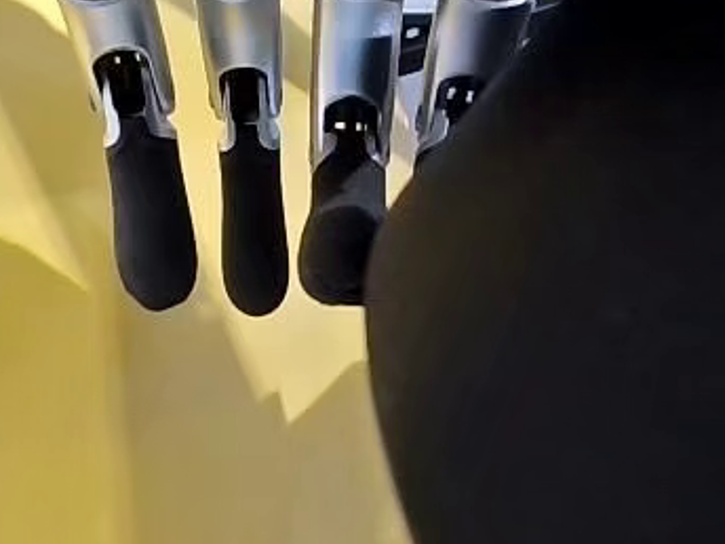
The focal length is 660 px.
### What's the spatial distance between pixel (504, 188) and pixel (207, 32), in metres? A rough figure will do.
0.08 m

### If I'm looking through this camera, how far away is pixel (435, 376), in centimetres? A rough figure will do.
The depth is 7 cm.

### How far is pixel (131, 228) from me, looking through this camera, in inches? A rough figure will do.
Approximately 5 in.

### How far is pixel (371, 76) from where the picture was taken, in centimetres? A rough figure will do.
Maybe 12 cm.

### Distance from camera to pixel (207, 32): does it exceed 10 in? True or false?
false

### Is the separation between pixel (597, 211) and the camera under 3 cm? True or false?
false

